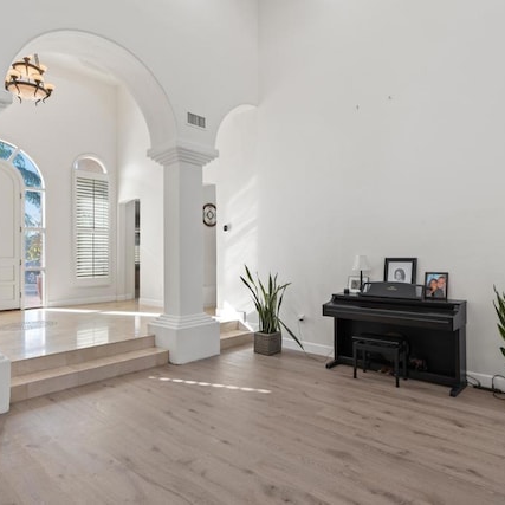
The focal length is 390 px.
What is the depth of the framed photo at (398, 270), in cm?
403.1
